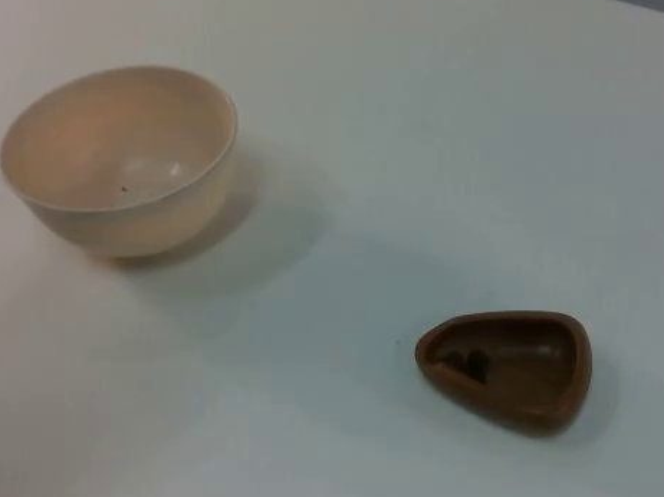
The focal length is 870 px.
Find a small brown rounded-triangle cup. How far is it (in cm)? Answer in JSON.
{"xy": [516, 365], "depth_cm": 48.4}
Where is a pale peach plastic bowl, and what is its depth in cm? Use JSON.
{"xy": [120, 157], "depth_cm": 61.0}
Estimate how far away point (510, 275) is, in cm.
54.0
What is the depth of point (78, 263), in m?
0.57
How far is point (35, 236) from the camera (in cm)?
58.8
